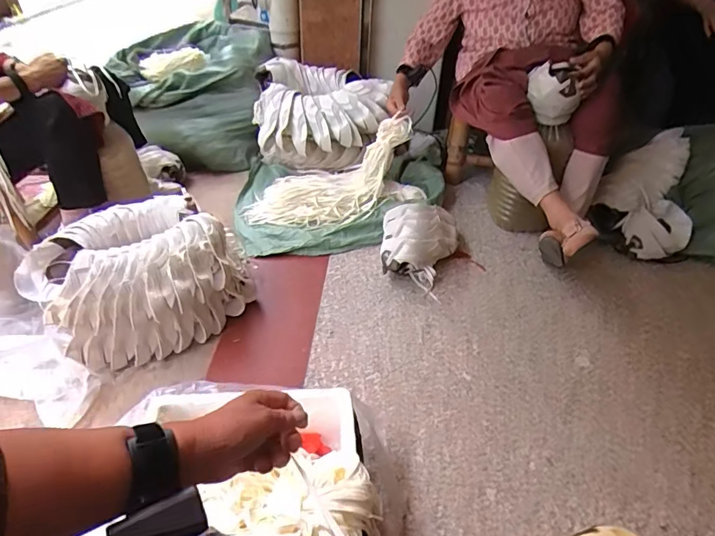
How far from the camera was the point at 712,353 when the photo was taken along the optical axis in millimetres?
1118

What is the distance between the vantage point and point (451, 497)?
86.7cm

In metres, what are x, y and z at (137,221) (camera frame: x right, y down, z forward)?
(-0.564, -0.120, 1.237)

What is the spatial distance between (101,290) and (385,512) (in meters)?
0.737

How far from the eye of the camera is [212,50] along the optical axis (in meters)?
2.035

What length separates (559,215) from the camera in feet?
3.963

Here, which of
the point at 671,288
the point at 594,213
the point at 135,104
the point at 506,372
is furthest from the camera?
the point at 135,104

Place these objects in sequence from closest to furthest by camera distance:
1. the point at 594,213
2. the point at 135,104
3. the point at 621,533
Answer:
the point at 621,533
the point at 594,213
the point at 135,104

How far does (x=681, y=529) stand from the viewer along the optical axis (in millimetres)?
834

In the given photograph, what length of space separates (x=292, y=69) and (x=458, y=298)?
2.977ft

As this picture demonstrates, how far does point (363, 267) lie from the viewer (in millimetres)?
1346

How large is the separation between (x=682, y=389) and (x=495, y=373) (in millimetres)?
405

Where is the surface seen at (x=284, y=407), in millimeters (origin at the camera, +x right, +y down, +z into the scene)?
(-76, 145, 499)

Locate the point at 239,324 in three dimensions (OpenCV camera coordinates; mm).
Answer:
(-296, 141, 1206)

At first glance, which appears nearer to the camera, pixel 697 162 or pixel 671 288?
pixel 671 288

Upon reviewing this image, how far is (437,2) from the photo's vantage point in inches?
54.69

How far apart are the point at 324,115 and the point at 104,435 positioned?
1.288 metres

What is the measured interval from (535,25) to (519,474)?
3.777 feet

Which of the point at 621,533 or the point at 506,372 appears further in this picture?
the point at 506,372

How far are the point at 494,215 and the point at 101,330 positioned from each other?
1129mm

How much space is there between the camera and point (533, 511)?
0.853 m

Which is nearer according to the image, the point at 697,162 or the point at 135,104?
the point at 697,162

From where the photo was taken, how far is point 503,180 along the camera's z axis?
147.6cm
